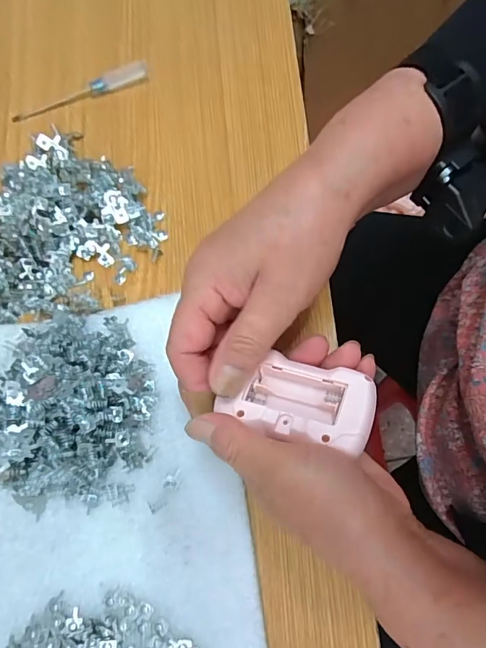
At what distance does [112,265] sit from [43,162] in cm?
10.7

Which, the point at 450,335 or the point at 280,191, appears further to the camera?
the point at 450,335

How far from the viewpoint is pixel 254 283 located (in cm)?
22.5

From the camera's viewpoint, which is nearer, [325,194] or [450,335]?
[325,194]

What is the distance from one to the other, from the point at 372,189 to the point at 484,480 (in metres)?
0.231

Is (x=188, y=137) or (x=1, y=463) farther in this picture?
(x=188, y=137)

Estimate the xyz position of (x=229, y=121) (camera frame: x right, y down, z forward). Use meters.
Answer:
(-0.006, -0.161, 0.403)

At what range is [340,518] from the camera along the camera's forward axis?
18.2cm

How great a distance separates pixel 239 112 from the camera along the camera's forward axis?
1.326ft

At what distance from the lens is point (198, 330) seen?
0.773 feet

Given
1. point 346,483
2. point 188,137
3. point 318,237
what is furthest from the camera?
point 188,137

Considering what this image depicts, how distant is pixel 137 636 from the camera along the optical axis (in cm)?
24.4

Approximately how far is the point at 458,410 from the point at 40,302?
13.02 inches

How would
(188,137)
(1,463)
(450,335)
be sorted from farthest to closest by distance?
(188,137) → (450,335) → (1,463)

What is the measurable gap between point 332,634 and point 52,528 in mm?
193

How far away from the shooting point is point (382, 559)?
17.6 centimetres

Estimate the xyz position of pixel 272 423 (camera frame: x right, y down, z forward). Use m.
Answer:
(0.017, 0.055, 0.224)

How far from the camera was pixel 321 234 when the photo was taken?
222 mm

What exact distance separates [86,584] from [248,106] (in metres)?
0.386

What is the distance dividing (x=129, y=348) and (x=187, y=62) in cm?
26.8

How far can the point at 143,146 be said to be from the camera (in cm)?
40.3

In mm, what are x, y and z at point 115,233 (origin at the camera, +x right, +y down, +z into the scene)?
(-93, -62, 365)

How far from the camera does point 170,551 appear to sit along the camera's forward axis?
0.262m
